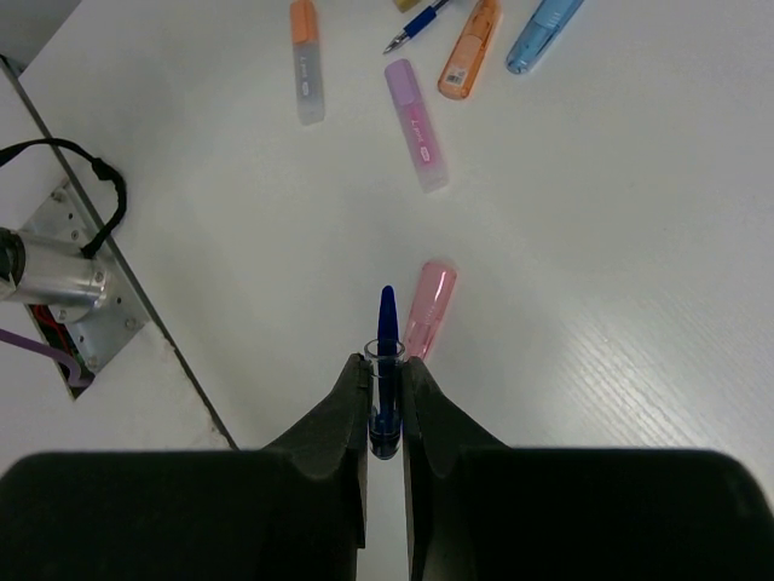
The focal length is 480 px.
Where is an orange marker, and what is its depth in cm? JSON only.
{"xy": [461, 72], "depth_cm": 38.0}
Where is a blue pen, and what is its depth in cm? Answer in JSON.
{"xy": [552, 17], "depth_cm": 36.2}
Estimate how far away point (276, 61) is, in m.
0.45
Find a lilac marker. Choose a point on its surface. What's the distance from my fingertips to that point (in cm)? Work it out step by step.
Where the fingertips would meet: pixel (386, 365), depth ~ 14.9 cm
Lilac marker: pixel (399, 73), depth ~ 39.7 cm
Forward = object depth - fingertip depth = 39.7 - 14.9 = 24.8 cm
Right of the fingertips ~ 0.6 cm
Down from the fingertips ~ -20.8 cm
Straight-line distance = sqrt(forward**2 + right**2 + down**2) = sqrt(24.8**2 + 0.6**2 + (-20.8)**2) = 32.4 cm
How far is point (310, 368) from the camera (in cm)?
40.7
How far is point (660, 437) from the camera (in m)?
0.32
